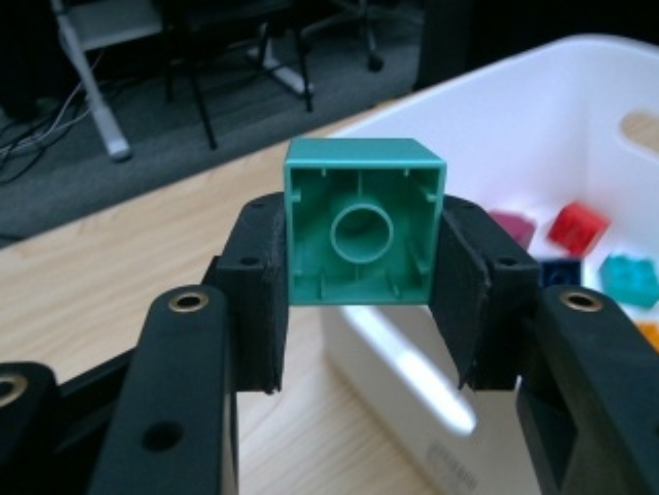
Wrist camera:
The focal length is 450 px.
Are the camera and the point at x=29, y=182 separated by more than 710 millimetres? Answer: Yes.
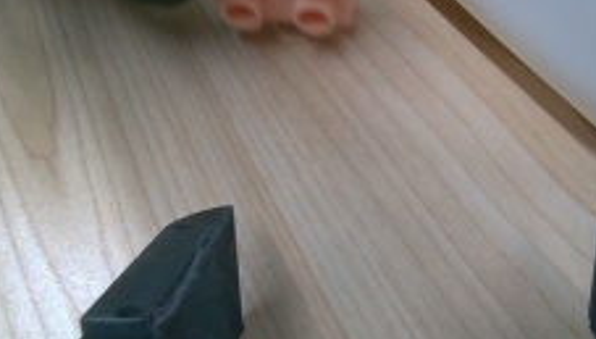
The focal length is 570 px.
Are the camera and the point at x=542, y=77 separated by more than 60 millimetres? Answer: Yes.
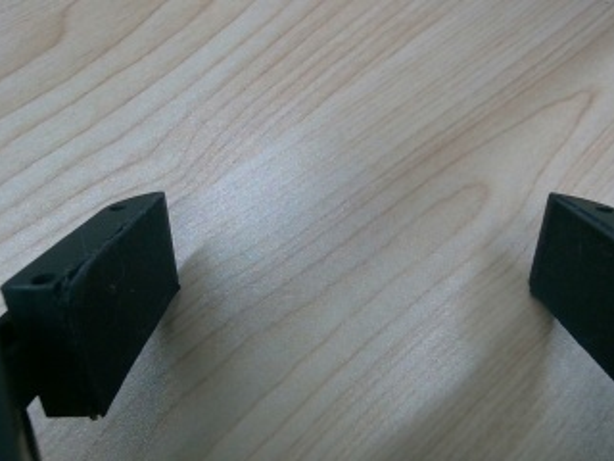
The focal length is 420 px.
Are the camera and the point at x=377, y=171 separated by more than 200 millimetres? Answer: No.
